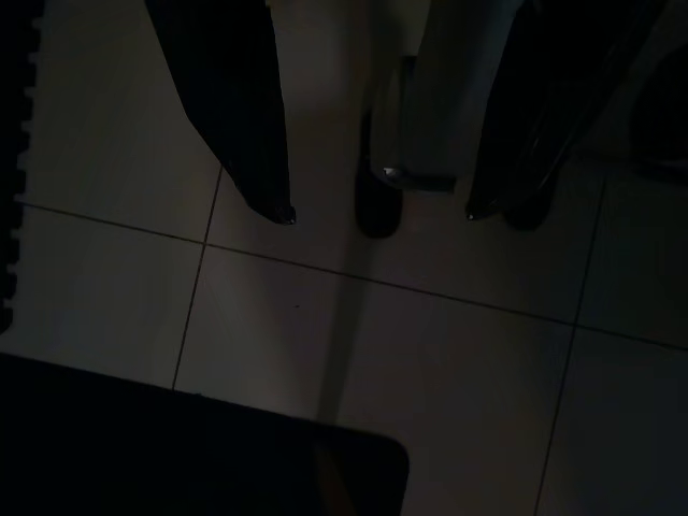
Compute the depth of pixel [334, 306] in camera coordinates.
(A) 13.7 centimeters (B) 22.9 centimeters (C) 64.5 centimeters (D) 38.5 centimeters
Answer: (C)
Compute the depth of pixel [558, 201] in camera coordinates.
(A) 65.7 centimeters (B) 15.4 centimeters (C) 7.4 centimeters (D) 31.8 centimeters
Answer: (A)
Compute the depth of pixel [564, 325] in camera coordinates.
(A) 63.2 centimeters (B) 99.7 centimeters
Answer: (A)
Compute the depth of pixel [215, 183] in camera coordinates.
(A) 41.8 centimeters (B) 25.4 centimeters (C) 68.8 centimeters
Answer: (C)
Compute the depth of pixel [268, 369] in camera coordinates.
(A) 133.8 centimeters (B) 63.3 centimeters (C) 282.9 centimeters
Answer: (B)
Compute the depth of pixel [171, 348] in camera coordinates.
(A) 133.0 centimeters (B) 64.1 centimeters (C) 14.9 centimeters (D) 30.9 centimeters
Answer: (B)
